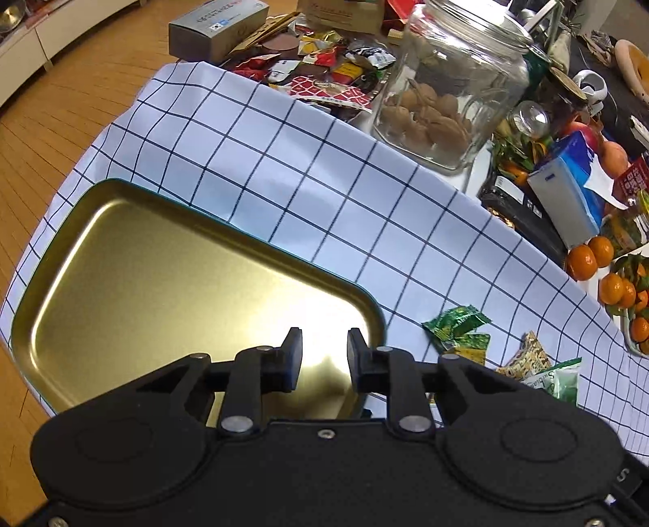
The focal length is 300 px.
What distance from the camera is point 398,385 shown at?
0.256 ft

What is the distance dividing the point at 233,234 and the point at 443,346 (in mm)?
193

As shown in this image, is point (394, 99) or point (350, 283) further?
point (394, 99)

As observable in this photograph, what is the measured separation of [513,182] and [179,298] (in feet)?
1.21

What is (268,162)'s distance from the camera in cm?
24.8

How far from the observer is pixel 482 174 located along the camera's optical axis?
300 mm

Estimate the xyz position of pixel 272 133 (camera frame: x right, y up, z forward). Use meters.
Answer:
(-0.049, 0.116, 0.249)

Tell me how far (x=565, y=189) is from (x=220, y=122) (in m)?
0.36

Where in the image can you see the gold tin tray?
(122,260)

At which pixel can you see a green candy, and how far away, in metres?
[454,324], 0.230 metres

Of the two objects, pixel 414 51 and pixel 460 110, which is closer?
pixel 414 51

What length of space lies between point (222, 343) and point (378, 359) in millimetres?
153

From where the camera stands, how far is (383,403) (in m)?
0.22

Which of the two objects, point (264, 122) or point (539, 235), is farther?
point (539, 235)

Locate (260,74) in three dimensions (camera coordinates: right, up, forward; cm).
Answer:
(-7.5, 21.2, 28.3)

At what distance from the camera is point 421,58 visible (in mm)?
206

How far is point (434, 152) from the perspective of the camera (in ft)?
0.97

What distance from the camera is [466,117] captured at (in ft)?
0.80

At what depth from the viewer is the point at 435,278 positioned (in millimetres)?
262
